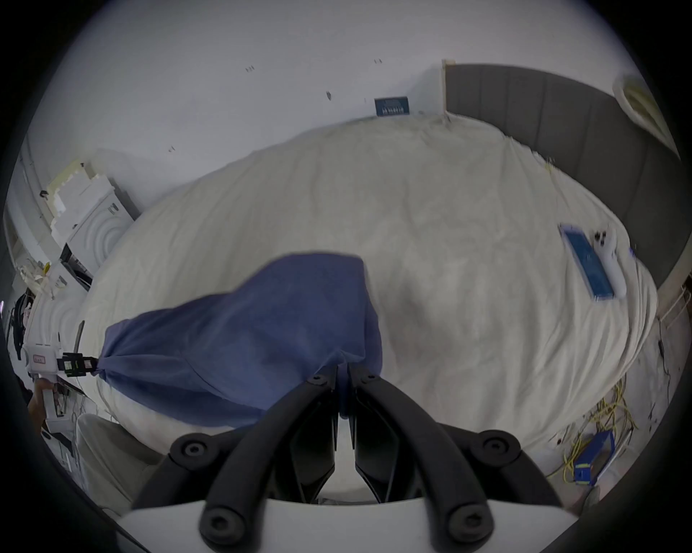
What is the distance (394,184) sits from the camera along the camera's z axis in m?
0.35

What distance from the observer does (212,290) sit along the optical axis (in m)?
0.28

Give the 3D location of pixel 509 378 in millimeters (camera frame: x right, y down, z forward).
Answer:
(155, 96, 138)

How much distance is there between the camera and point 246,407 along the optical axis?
167 millimetres

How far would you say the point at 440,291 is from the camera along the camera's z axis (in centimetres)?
21.3

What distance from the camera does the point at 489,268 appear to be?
0.21 metres

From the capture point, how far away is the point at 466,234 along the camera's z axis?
0.25 metres

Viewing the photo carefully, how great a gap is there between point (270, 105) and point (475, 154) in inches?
38.60

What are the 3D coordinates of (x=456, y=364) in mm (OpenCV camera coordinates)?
(103, 82, 164)

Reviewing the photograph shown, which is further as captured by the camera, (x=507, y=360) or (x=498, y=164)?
(x=498, y=164)

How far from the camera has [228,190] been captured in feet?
1.74

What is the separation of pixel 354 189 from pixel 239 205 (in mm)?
286

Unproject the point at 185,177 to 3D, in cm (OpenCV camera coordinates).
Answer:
(-103.7, -63.9, 94.4)

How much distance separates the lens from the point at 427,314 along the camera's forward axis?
201 mm

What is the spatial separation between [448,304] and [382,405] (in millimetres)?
169

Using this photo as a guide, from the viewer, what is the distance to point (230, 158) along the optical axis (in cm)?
92.6

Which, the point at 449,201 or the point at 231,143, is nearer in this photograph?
the point at 449,201

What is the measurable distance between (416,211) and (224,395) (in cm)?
35.4

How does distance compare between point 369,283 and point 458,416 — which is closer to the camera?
point 458,416

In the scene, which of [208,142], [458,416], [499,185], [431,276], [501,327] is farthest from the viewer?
[208,142]

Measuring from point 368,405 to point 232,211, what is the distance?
0.50 meters

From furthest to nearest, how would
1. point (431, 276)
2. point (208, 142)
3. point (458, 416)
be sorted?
point (208, 142) > point (431, 276) > point (458, 416)

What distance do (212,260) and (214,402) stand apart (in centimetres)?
25.6
